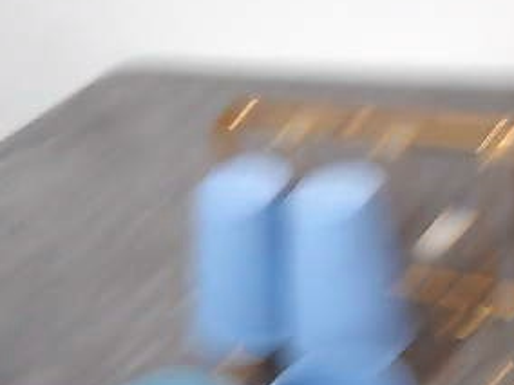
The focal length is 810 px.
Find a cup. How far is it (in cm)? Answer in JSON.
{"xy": [234, 268], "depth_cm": 52.8}
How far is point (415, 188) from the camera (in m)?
0.76
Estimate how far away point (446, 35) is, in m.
0.91
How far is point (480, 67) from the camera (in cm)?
91.2
